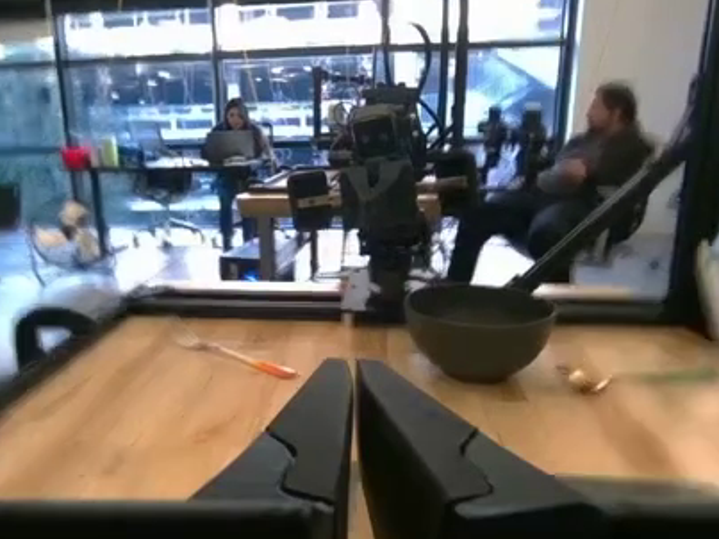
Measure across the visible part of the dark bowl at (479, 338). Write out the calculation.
Actual size ≈ 13.7 cm
Opposite edges: (411, 333), (550, 333)
Size in pixels = 550 − 411 = 139 px
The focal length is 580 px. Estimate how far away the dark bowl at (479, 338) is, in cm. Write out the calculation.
Depth = focal length × actual size / size in pixels = 580 × 13.7 / 139 = 57.2 cm
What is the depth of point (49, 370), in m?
0.638
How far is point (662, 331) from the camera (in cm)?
70.8
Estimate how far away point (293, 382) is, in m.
0.612
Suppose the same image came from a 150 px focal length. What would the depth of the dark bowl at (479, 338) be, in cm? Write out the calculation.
Depth = focal length × actual size / size in pixels = 150 × 13.7 / 139 = 14.8 cm
